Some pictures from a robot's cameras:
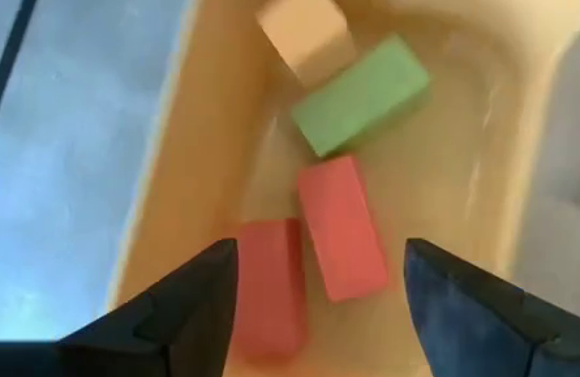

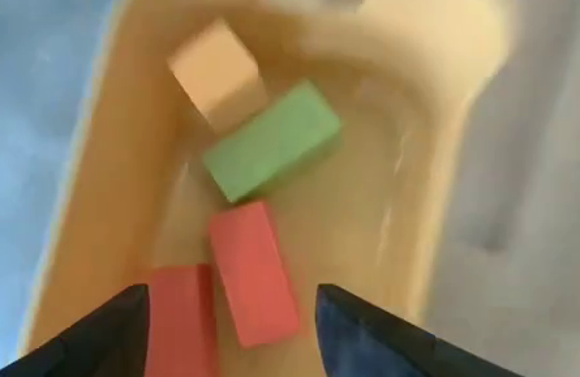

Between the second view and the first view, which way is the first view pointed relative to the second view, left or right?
Left
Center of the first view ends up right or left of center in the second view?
Left
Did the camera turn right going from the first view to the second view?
Yes
